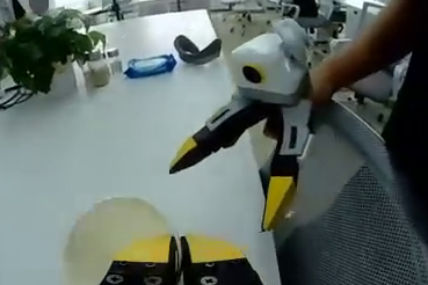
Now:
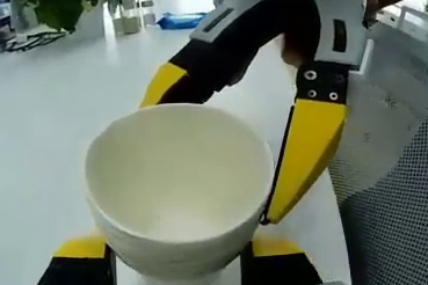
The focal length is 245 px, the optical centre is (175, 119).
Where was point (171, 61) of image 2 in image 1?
moved
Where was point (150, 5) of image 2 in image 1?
[115, 54]
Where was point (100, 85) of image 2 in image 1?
[83, 155]
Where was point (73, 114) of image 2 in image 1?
[68, 188]
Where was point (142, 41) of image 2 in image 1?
[112, 93]
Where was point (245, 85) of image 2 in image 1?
hidden
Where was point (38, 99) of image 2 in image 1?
[33, 172]
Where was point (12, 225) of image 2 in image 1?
out of view
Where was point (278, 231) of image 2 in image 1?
hidden
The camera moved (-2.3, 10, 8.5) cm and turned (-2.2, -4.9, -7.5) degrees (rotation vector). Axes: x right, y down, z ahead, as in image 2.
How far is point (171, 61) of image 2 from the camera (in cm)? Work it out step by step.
Match in image 1: it moved, so can't triangulate
Estimated depth ≈ 14.1 cm
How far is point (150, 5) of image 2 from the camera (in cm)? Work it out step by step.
Match in image 1: (115, 54)
Lens distortion: too large to triangulate
Estimated depth ≈ 77.0 cm
